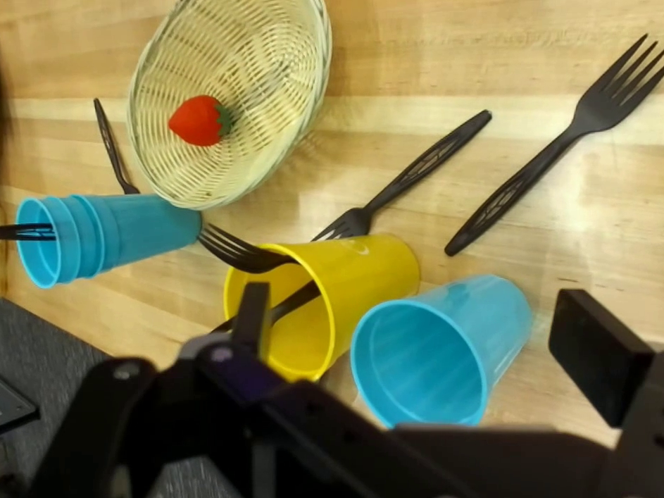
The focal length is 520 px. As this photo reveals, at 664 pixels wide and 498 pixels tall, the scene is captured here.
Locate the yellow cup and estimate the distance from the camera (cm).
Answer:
(371, 277), 32.4 cm

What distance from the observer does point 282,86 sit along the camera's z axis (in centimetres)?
42.7

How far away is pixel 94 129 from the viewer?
0.62 m

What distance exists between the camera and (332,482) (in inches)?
3.05

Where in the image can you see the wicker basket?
[276, 86]

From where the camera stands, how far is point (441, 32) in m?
0.34

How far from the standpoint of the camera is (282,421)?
8.6 cm

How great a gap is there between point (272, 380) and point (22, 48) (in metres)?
0.77

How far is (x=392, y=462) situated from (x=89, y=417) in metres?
0.05

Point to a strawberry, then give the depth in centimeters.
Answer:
(196, 122), 44.4 centimeters

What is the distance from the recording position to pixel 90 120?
61.9 centimetres

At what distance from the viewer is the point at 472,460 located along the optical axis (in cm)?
8.7

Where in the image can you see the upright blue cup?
(491,319)

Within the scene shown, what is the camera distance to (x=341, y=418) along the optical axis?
87 mm

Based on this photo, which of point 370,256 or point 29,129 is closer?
point 370,256

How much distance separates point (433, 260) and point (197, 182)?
0.770 ft

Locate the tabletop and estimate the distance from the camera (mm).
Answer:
(663,228), 290 mm

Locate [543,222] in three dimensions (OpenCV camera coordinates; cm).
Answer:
(13.2, -1.7, 32.8)

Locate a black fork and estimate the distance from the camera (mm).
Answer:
(561, 141), 311 mm

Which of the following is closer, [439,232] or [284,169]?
[439,232]

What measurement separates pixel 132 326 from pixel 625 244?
0.56 m

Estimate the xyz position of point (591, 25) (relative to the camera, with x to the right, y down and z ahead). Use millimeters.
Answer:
(145, -125, 293)

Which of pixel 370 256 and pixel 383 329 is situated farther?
pixel 370 256
